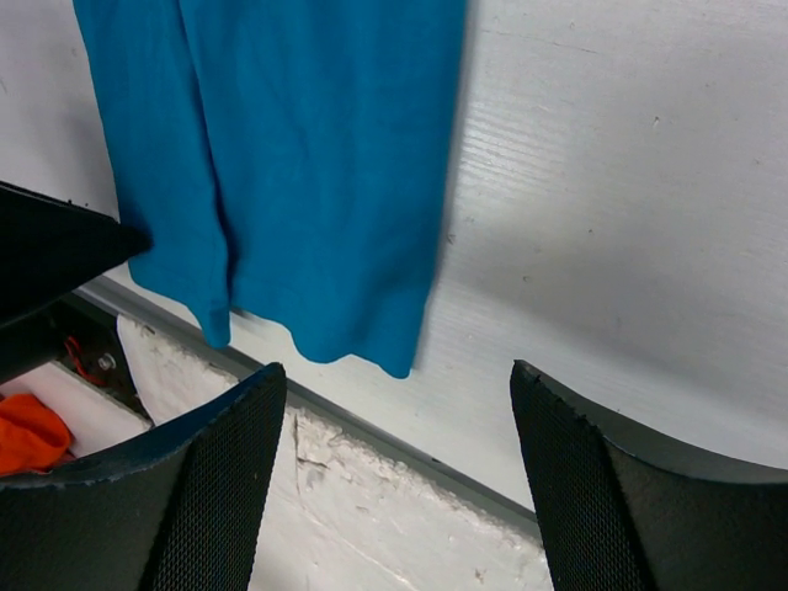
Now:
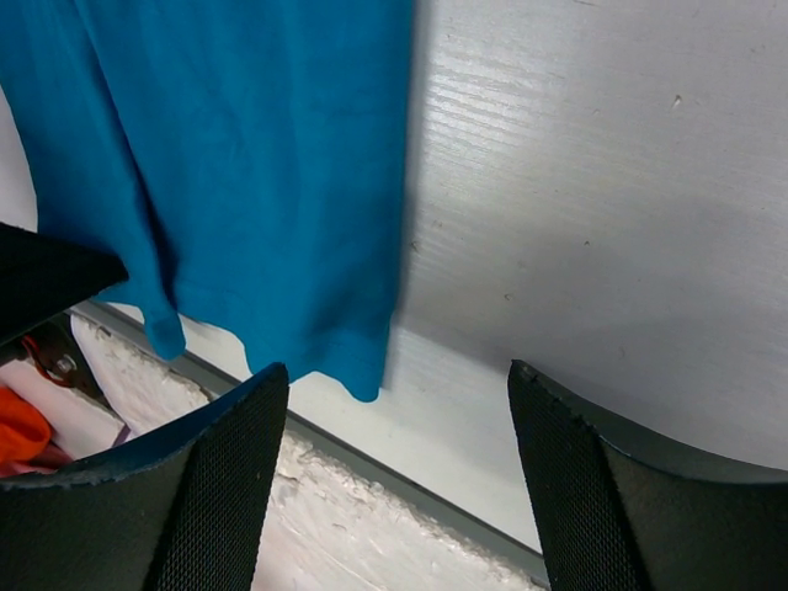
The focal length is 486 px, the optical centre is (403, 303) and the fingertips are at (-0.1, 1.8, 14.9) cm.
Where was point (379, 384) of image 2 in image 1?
[411, 365]
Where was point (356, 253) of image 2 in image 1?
[402, 243]
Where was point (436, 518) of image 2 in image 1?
[454, 493]
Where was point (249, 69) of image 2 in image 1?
[323, 94]
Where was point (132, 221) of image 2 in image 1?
[207, 221]
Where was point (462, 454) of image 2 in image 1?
[481, 427]
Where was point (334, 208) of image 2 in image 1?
[387, 205]
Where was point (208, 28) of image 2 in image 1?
[292, 62]
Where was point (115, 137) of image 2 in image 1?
[202, 149]
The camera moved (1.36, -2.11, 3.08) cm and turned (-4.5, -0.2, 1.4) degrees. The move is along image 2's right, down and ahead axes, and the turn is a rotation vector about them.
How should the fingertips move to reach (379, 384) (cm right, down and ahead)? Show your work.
In image 1: (411, 365)
Lens distortion: small
Without the rotation = (411, 365) rotated by (4.5, 0.2, -1.4) degrees = (414, 326)
Shift in y = 326 - 384 = -58 px
Pixels from centre = 326 - 303 = 23 px
Depth = (focal length * move down - pixels from centre * move ahead) / shift = (486 * (-2.11) - 23 * 3.08) / (-58) = (-1025.46 - 70.84) / (-58) = -1096.3 / (-58) = 18.9 cm
Right of the camera = (x - centre x) * depth / focal length = (379 - 403) * 18.9 / 486 = -0.9 cm
Down from the camera = (y - centre y) * depth / focal length = (384 - 303) * 18.9 / 486 = 3.1 cm
From the fingertips = (right, down, depth) - fingertips = (-0.9, 3.1, 18.9) - (-0.1, 1.8, 14.9) = (-0.8, 1.3, 4.0) cm
Between the fingers? no
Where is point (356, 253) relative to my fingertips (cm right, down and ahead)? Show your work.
In image 1: (402, 243)
Lens distortion: small
Without the rotation = (402, 243) rotated by (4.5, 0.2, -1.4) degrees = (402, 204)
Shift in y = 204 - 253 = -49 px
Pixels from centre = 204 - 303 = -99 px
Depth = (focal length * move down - pixels from centre * move ahead) / shift = (486 * (-2.11) - (-99) * 3.08) / (-49) = (-1025.46 - (-304.92)) / (-49) = -720.54 / (-49) = 14.7 cm
Right of the camera = (x - centre x) * depth / focal length = (356 - 403) * 14.7 / 486 = -1.4 cm
Down from the camera = (y - centre y) * depth / focal length = (253 - 303) * 14.7 / 486 = -1.5 cm
From the fingertips = (right, down, depth) - fingertips = (-1.4, -1.5, 14.7) - (-0.1, 1.8, 14.9) = (-1.3, -3.3, -0.2) cm
Between the fingers? no
